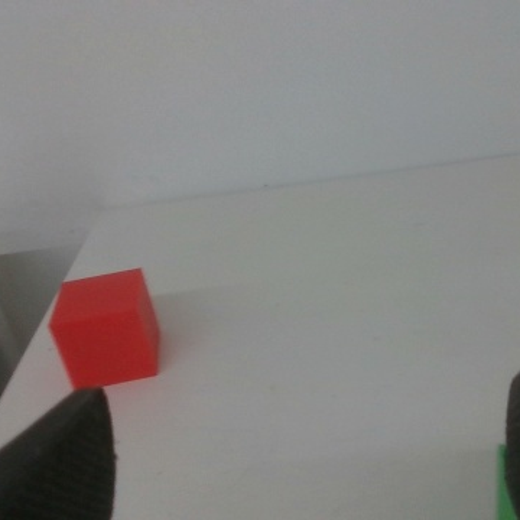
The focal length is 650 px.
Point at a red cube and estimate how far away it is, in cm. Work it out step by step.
Pixel: (107, 328)
Endpoints: (94, 276), (114, 384)
Apparent size = √((114 − 94)² + (384 − 276)²) = 110 px
True size ≈ 7.2 cm
Depth = focal length × true size / apparent size = 650 × 7.2 / 110 = 42.5 cm
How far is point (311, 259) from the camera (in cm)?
54.0
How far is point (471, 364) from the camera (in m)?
0.39
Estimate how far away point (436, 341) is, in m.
0.42
